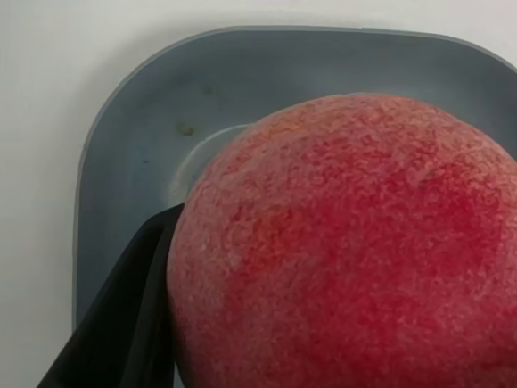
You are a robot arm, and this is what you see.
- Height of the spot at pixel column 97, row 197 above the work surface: 0.016 m
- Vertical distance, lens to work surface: 0.176 m
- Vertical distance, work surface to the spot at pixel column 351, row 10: 0.000 m
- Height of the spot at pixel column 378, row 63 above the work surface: 0.017 m
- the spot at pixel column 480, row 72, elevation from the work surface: 0.020 m
